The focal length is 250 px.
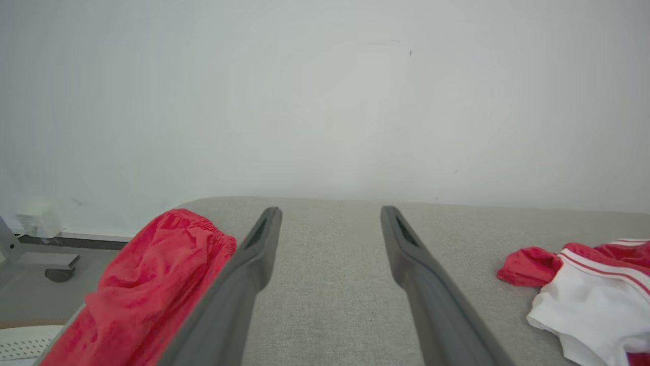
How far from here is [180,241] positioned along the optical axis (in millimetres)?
284

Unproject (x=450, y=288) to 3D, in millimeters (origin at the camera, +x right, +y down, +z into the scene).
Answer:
(33, 30, 65)

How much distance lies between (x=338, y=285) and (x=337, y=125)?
376 millimetres

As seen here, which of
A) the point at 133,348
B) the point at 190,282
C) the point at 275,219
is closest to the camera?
the point at 275,219

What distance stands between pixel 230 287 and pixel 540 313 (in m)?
0.295

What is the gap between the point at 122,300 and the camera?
189mm

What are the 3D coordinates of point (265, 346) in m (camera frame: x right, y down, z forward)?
(-0.051, 0.149, 0.215)

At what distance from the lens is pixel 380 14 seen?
472mm

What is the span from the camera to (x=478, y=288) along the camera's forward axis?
0.265 metres

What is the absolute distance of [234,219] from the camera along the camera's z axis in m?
0.377

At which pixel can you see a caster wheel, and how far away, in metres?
(58, 275), 0.604 metres

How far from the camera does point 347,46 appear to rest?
19.53 inches

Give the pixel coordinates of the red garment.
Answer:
(148, 284)

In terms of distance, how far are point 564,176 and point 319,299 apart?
752 millimetres

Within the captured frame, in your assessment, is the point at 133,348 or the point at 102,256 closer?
the point at 133,348

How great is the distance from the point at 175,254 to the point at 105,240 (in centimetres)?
65.7

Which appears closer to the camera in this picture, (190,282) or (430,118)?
(190,282)

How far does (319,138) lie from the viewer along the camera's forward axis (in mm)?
578

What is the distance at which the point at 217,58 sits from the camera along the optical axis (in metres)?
0.505
